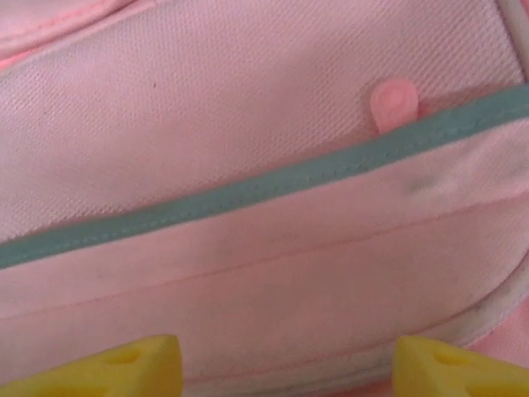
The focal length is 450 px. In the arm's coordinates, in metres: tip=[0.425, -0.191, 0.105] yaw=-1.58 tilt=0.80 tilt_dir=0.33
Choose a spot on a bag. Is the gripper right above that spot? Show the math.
Bag: at (291, 145)
Spot straight below the gripper: (328, 348)
Offset right in the image ≈ -0.011 m
Offset up in the image ≈ 0.063 m
Image right, in the arm's axes = (cos(yaw), sin(yaw)) = (cos(-1.58), sin(-1.58)) = (-0.009, -1.000)
Image up, in the arm's axes = (-sin(yaw), cos(yaw)) = (1.000, -0.009)
Move = offset right * image right + offset up * image up = -0.011 * (-0.009, -1.000) + 0.063 * (1.000, -0.009) = (0.063, 0.010) m
Target = tip + move = (0.425, -0.191) + (0.063, 0.010) = (0.488, -0.181) m
Distance to move = sqrt(0.063^2 + 0.010^2) = 0.064 m
Lined up (within 0.02 m)? 0.064 >= 0.02, so no
